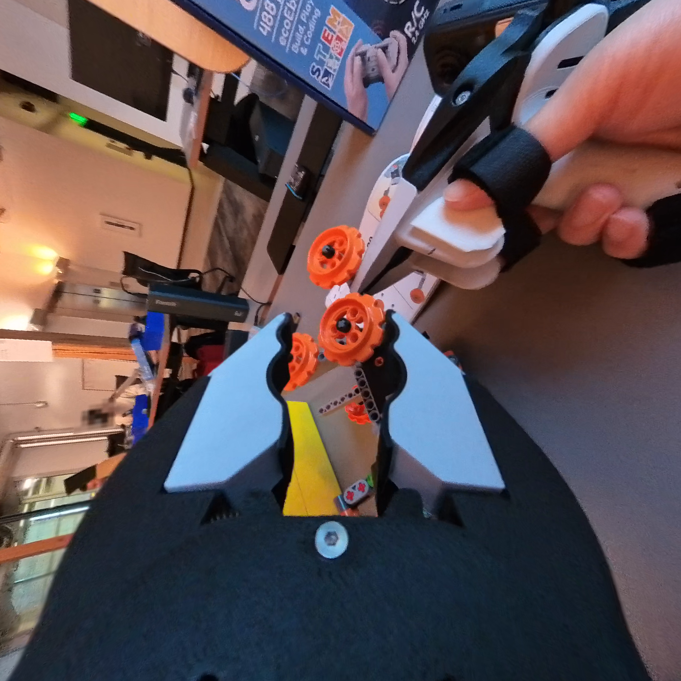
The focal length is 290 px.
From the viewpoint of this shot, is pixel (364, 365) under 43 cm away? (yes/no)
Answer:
yes
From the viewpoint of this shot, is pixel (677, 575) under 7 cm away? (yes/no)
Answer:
no
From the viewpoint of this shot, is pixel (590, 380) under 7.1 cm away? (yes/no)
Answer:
no
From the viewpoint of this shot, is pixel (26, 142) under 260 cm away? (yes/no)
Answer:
no
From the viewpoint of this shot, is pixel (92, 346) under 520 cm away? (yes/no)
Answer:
yes
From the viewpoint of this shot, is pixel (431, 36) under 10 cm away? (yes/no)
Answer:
no
